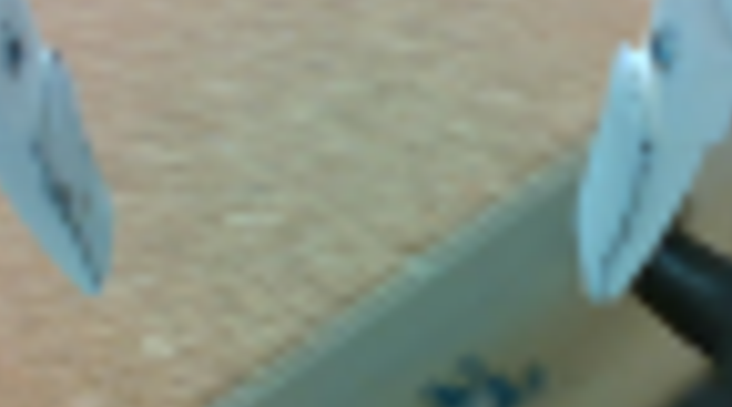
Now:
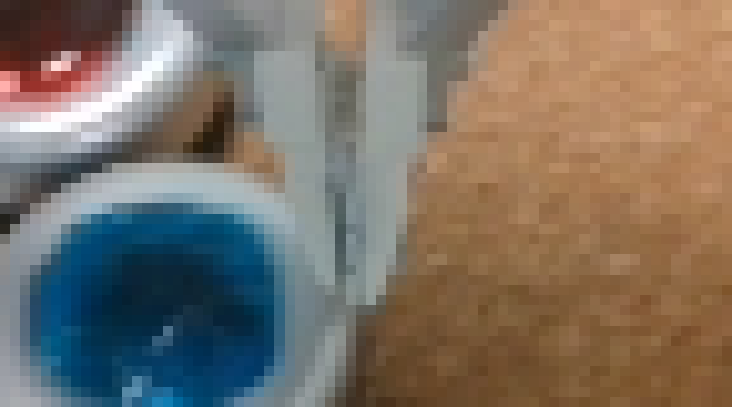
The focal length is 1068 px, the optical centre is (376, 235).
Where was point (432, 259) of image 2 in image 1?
out of view
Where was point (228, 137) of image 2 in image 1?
out of view
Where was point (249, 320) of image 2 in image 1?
out of view
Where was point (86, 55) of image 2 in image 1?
out of view
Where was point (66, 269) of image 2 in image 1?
out of view
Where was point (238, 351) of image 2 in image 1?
out of view
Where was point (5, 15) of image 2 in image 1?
out of view
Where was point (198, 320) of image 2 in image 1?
out of view
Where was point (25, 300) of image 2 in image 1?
out of view
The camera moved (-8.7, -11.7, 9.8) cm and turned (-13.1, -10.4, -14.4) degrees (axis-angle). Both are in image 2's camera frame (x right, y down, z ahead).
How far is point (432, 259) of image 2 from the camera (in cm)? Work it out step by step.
Same point in image 1: out of view, so can't triangulate
Depth ≈ 23.3 cm
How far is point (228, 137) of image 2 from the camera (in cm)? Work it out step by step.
Same point in image 1: out of view, so can't triangulate
Depth ≈ 24.9 cm
